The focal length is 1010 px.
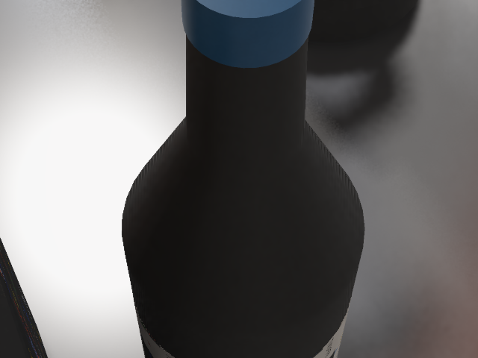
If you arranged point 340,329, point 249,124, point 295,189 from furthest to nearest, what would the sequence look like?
point 340,329
point 295,189
point 249,124

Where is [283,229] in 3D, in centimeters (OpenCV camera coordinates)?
(1.2, 1.4, 27.7)

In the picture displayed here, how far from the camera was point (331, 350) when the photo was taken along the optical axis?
35.1 centimetres

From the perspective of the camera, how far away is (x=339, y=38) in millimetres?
585

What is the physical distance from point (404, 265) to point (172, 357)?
213 mm

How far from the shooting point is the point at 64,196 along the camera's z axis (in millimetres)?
537

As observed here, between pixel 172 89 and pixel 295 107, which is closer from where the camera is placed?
pixel 295 107

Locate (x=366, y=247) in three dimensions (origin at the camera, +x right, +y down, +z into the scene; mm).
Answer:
(66, 35, 522)

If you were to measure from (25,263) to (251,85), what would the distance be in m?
0.31

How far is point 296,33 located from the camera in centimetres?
22.2

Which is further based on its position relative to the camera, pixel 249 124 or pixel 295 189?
pixel 295 189

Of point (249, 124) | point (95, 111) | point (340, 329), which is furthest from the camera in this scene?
point (95, 111)

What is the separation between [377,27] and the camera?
58.7cm

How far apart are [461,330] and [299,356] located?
19.7 centimetres

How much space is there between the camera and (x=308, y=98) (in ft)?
1.87

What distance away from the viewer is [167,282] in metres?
0.29

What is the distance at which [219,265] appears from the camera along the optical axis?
283 millimetres

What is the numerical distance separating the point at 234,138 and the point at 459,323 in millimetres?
286

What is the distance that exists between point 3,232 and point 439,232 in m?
0.23

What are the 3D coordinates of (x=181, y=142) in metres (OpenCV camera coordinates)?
(-0.016, -0.010, 0.275)

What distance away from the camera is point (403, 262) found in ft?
1.70

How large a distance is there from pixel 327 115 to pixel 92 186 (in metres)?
0.14
